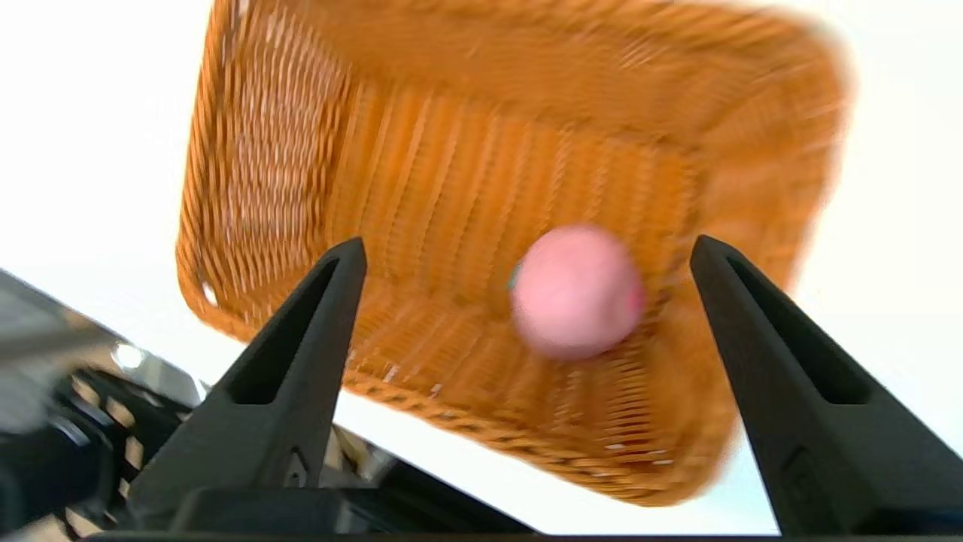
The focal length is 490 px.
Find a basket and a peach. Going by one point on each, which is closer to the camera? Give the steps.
Basket: at (422, 187), depth ≈ 33.3 cm
Peach: at (575, 290), depth ≈ 23.8 cm
Compare the depths: 23.8 < 33.3
Closer: peach
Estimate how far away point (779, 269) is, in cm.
19.4
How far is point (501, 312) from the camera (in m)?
0.31
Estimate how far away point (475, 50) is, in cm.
26.8
